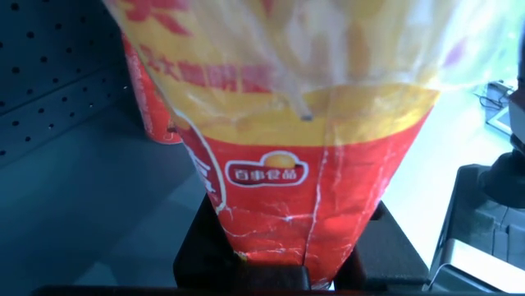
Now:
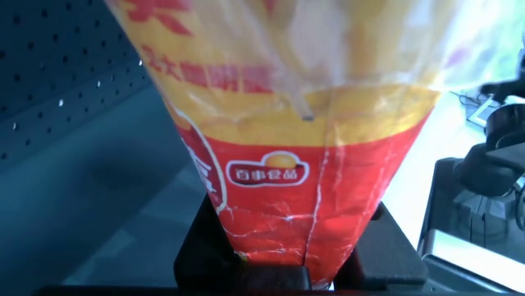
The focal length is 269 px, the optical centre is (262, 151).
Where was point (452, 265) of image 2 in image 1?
[471, 277]
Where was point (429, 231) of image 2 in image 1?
[448, 241]
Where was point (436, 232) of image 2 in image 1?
[456, 241]
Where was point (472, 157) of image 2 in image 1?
[498, 166]
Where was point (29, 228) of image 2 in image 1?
[50, 218]
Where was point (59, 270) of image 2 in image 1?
[79, 263]
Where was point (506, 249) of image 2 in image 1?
out of view
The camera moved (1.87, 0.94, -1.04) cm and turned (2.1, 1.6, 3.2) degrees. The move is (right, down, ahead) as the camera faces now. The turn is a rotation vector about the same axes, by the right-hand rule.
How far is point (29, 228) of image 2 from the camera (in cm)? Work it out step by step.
Same point in image 1: (50, 218)
Lens distortion: small
With the camera's turn undone = (50, 218) rotated by (-2.1, -1.6, -3.2) degrees = (40, 243)
Shift in y = 243 − 228 = 15 px
Pixels from centre = 243 − 151 = 92 px
Depth = (focal length × move down − pixels from centre × move ahead) / shift = (269 × 0.94 − 92 × (-1.04)) / 15 = (252.86 − (-95.68)) / 15 = 348.54 / 15 = 23.2 cm
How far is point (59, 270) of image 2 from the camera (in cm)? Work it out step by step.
Same point in image 1: (79, 263)
Lens distortion: small
With the camera's turn undone = (79, 263) rotated by (-2.1, -1.6, -3.2) degrees = (72, 288)
Shift in y = 288 − 270 = 18 px
Pixels from centre = 288 − 151 = 137 px
Depth = (focal length × move down − pixels from centre × move ahead) / shift = (269 × 0.94 − 137 × (-1.04)) / 18 = (252.86 − (-142.48)) / 18 = 395.34 / 18 = 22.0 cm
